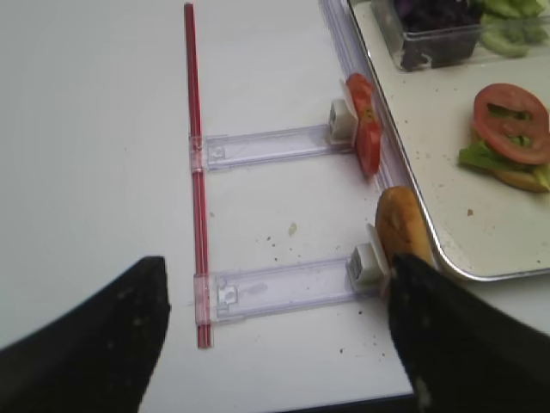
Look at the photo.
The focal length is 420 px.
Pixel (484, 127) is 3.0 cm above the table.
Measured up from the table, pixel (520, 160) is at 2.6 cm.
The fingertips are 20.7 cm off the table.
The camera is 32.5 cm above the table.
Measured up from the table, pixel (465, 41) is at 2.5 cm.
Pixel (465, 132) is 0.0 cm above the table.
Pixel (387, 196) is 7.3 cm above the table.
